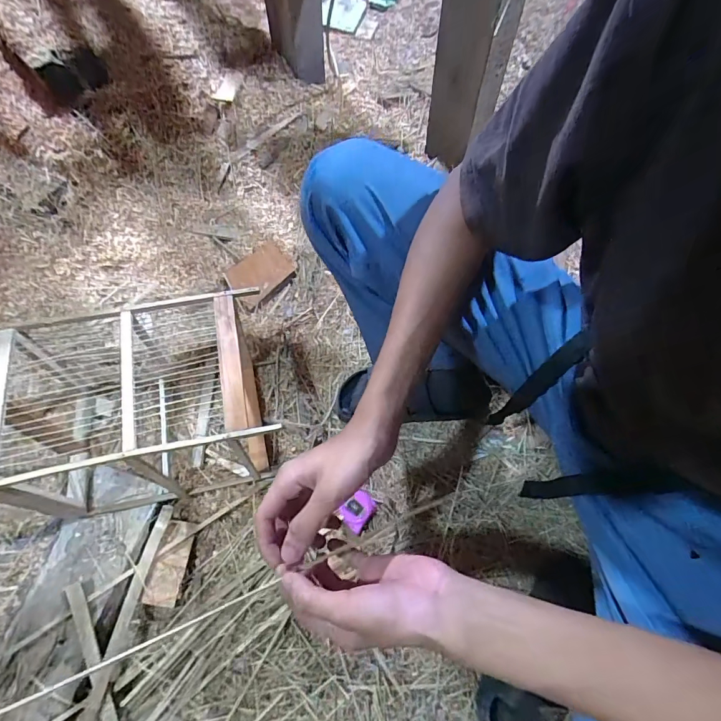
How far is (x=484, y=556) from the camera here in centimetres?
65.0

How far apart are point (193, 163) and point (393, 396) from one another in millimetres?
841

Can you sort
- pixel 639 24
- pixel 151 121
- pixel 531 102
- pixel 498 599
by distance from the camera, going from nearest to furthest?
pixel 639 24
pixel 531 102
pixel 498 599
pixel 151 121

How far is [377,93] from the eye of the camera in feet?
3.27

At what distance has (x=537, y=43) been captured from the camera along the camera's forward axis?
1.06m

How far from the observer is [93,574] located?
63.5 centimetres

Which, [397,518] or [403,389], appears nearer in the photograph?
[403,389]

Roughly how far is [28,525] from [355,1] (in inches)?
56.64

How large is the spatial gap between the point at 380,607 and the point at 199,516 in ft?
1.64

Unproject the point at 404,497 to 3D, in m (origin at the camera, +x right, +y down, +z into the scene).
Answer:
(0.075, 0.234, 0.697)

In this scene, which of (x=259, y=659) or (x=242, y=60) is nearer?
(x=259, y=659)

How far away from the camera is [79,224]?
85.9 centimetres

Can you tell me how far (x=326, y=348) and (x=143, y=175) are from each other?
0.58m

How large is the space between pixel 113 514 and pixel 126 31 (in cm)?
98.7

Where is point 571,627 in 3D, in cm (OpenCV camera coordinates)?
(14.4, 18.1, 27.7)

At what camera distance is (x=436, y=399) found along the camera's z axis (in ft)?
2.46

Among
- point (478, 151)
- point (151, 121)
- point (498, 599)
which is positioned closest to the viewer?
point (498, 599)

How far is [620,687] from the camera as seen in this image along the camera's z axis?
0.822 ft

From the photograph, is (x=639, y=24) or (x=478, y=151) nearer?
(x=639, y=24)

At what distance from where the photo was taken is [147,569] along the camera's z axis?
627 millimetres

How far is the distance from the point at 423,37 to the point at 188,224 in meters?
0.81

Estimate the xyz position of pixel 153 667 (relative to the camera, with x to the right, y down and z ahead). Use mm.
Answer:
(-307, 454, 604)

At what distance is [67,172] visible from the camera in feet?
2.65
